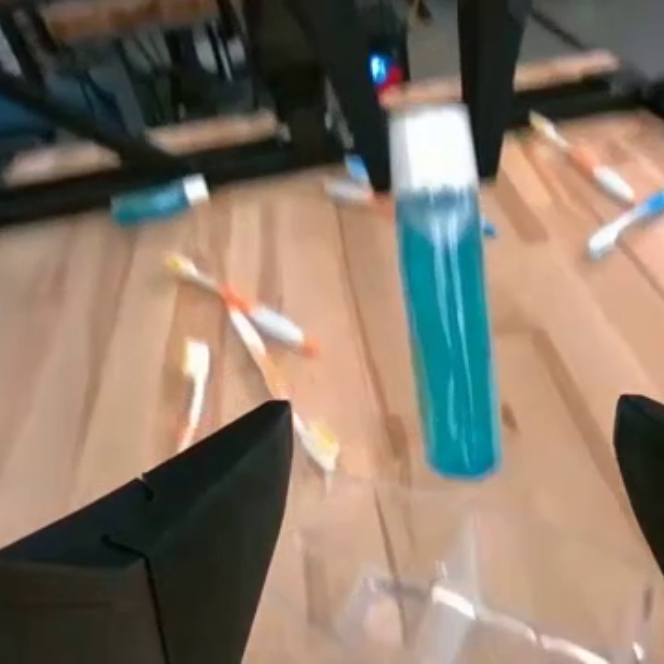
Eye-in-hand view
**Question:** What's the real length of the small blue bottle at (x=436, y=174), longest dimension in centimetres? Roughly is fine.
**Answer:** 9

